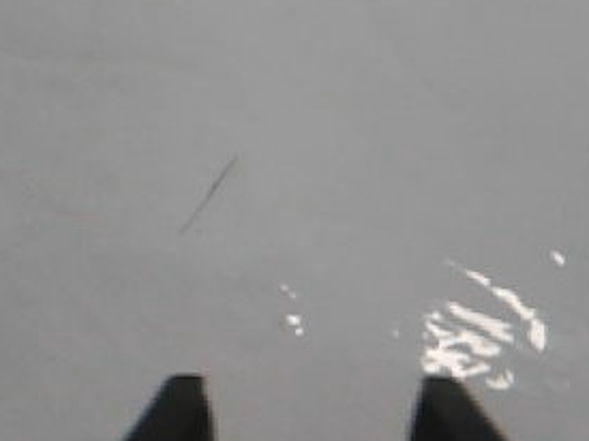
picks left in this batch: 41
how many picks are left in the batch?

There are 41 picks left in the batch.

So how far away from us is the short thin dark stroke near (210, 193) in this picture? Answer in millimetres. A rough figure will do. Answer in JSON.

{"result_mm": 196}

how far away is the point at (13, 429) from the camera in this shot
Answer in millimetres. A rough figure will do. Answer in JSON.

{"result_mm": 195}

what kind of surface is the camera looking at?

It's a plain grey, shiny surface with some bright reflections on it.

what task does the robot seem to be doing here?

No clear task is visible; the open gripper is just facing a mostly bare surface.

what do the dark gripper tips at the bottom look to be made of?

Can't tell, too blurry

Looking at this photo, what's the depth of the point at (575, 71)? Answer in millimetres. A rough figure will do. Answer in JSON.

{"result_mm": 202}

